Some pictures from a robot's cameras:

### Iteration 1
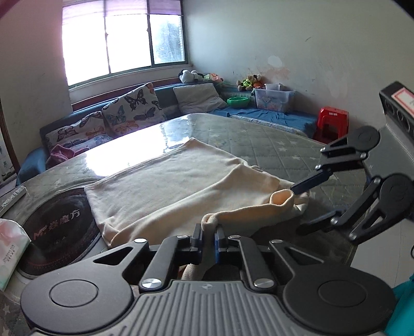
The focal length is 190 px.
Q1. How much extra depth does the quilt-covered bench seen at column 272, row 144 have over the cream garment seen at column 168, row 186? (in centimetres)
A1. Looks like 13 cm.


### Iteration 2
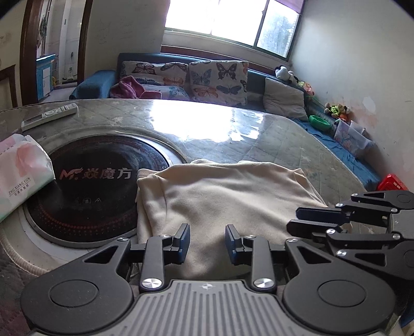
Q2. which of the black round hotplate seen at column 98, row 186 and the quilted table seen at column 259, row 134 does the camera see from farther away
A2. The quilted table, I'd say.

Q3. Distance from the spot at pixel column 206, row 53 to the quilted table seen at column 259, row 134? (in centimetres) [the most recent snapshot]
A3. 198 cm or so.

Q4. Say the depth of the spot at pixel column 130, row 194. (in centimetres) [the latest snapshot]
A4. Approximately 22 cm.

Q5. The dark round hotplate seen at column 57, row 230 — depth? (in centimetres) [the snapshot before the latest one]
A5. Estimated at 25 cm.

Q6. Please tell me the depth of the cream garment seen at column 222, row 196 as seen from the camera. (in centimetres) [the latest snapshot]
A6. Around 20 cm.

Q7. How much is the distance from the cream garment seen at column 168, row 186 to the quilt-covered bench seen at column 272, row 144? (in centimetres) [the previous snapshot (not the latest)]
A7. I'd say 28 cm.

